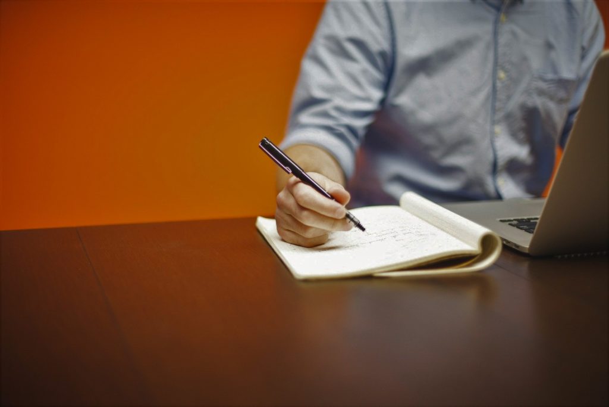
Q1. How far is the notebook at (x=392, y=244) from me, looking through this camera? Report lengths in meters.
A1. I'd say 0.86 meters.

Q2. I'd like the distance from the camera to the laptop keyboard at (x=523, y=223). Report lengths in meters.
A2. The depth is 0.95 meters.

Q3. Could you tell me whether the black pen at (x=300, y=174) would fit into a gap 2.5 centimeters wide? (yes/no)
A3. yes

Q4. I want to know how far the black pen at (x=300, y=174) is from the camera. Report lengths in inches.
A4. It's roughly 34 inches from the lens.

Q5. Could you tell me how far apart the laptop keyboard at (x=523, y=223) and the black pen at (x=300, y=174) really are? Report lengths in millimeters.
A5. Estimated: 270 millimeters.

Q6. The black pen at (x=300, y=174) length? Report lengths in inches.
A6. It comes to about 6 inches.

